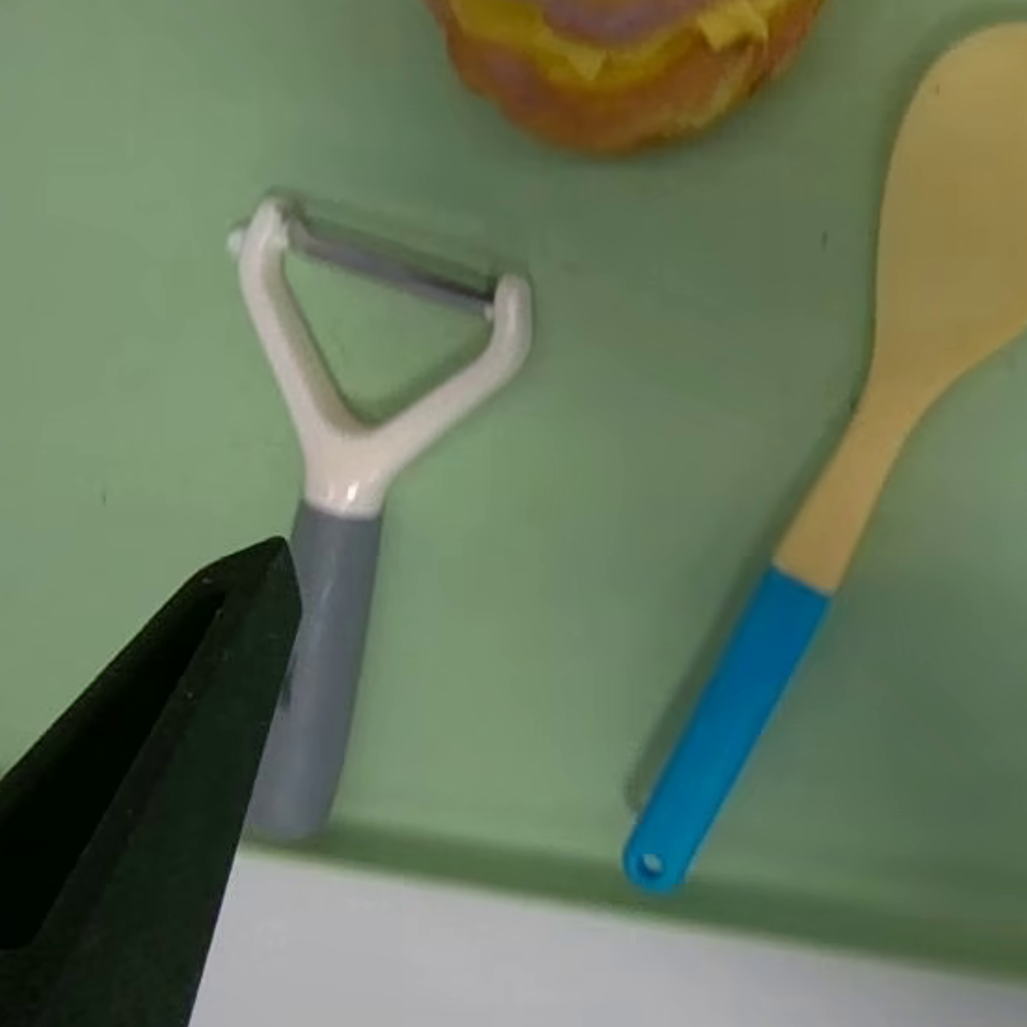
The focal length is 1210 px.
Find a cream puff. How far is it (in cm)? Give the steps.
Location: (624, 54)
Endpoints: (451, 58), (795, 58)
Size in pixels = 795 - 451 = 344 px
Actual size ≈ 5.8 cm
Distance = focal length · actual size / size in pixels = 1210 · 5.8 / 344 = 20.4 cm
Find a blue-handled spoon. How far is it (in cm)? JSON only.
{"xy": [920, 332], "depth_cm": 22.2}
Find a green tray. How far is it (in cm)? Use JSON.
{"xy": [10, 520], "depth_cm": 30.8}
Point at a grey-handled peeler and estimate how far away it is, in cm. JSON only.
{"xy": [343, 464], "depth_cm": 25.7}
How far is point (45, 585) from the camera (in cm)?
31.1
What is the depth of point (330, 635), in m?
0.269
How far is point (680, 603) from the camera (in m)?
0.259
